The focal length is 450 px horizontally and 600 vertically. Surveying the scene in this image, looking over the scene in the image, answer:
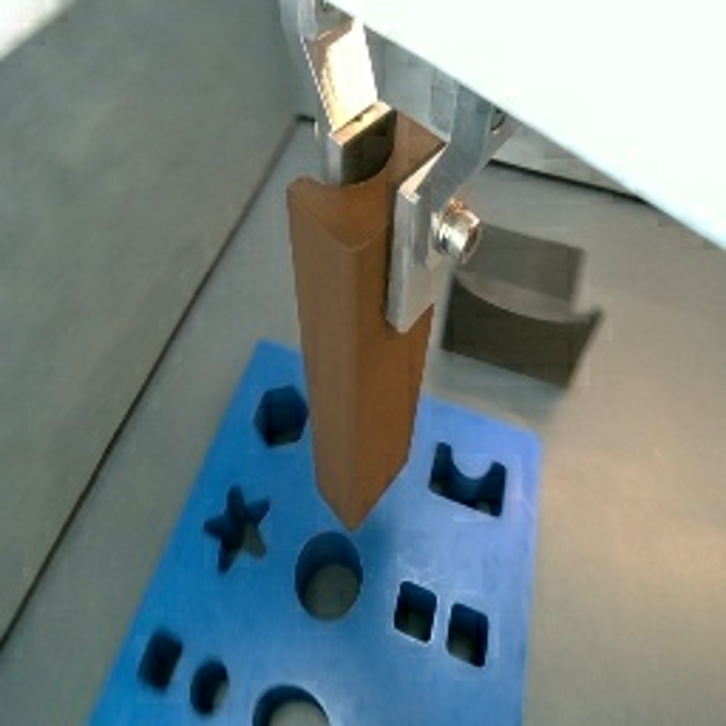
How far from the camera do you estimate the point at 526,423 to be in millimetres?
385

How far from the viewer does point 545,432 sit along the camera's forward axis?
38.1cm

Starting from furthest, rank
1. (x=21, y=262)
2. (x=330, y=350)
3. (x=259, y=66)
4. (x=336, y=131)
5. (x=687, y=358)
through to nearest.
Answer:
(x=259, y=66) > (x=687, y=358) > (x=21, y=262) > (x=330, y=350) > (x=336, y=131)

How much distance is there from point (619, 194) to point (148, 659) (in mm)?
583

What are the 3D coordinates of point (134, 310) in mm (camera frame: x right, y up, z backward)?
(-190, 36, -382)

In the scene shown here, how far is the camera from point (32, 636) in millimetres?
314

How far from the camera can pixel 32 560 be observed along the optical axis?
32.5 cm

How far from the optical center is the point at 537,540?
1.111 ft

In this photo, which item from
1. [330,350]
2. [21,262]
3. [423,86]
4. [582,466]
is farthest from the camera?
[423,86]

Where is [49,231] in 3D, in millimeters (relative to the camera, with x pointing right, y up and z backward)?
(-207, 69, -298)

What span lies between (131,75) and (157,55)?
32mm

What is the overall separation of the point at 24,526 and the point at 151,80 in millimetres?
274

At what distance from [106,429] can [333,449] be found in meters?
0.261

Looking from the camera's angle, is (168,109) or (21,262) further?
(168,109)

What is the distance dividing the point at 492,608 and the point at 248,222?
1.295 ft

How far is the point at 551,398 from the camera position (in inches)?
15.59

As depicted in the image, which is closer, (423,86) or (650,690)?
(650,690)

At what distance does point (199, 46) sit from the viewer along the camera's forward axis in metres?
0.402

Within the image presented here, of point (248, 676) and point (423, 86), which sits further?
point (423, 86)

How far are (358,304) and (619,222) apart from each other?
1.569ft

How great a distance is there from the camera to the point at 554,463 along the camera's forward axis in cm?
36.7

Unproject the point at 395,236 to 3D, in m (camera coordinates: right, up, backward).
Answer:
(0.012, 0.029, -0.133)

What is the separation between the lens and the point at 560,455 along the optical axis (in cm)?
37.0
